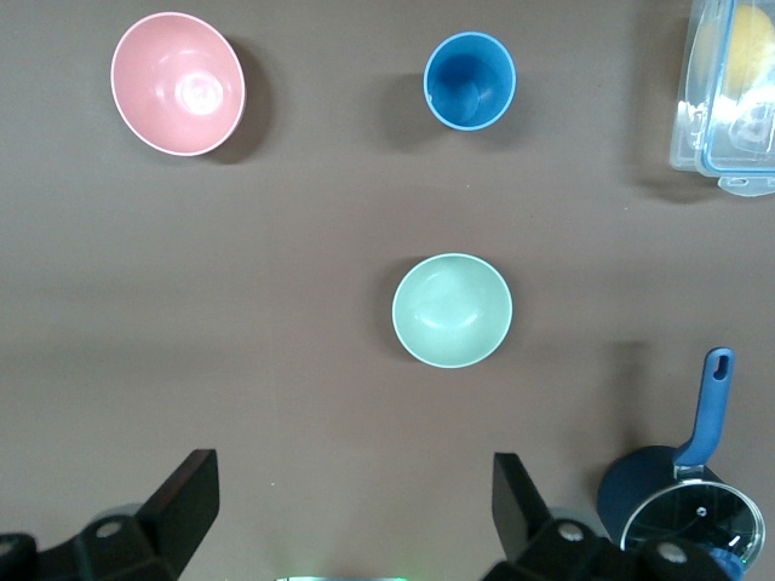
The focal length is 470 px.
> Shift needed to aim at the green bowl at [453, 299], excluding any forward motion?
[1] left 9.1 centimeters and up 0.3 centimeters [2] right 9.1 centimeters and up 0.3 centimeters
2
> How far is the green bowl beyond where the jaws currently end, along the gripper axis?
[1] 41.1 centimeters [2] 76.0 centimeters
1
